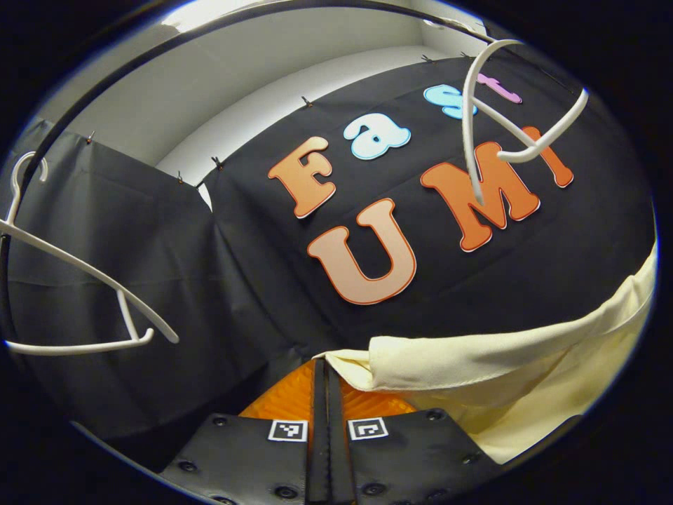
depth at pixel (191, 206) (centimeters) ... 78.1
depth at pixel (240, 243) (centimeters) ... 81.0
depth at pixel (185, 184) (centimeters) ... 80.9
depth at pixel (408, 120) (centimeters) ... 63.4
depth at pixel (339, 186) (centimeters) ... 69.2
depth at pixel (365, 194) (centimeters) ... 64.0
